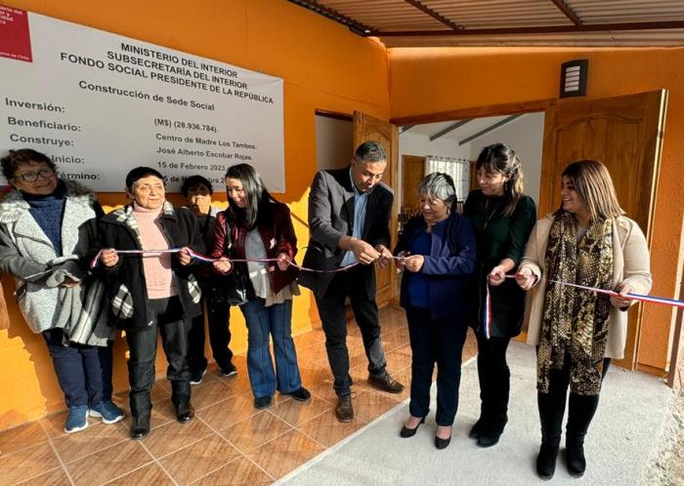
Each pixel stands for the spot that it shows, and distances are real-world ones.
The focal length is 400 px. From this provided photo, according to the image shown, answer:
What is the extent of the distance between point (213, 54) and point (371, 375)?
8.68 feet

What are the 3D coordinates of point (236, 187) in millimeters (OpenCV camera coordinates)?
(-599, -315, 2301)

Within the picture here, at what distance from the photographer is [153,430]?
2.35 m

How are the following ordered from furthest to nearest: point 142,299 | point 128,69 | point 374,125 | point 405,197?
point 405,197 → point 374,125 → point 128,69 → point 142,299

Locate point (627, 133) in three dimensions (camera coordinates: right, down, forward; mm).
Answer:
(2085, -802, 2943)

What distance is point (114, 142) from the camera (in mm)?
2592

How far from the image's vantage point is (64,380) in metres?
2.33

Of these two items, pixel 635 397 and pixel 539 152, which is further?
pixel 539 152

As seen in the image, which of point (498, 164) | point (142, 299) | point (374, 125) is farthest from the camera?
point (374, 125)

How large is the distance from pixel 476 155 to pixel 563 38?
7981 millimetres

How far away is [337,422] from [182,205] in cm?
188

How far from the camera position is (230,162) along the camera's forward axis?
319 centimetres

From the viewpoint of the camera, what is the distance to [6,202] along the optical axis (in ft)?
6.79

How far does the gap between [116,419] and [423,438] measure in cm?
183

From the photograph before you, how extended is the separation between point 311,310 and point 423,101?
2.50m

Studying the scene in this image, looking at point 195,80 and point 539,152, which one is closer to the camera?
point 195,80

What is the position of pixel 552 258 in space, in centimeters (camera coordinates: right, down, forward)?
(94, 7, 180)

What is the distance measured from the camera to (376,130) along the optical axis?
4.21m

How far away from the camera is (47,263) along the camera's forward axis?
7.01 ft

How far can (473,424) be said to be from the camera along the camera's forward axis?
2.39 meters

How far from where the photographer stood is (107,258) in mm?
2055

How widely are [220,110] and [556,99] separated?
2.78 metres

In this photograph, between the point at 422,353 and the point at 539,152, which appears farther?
the point at 539,152
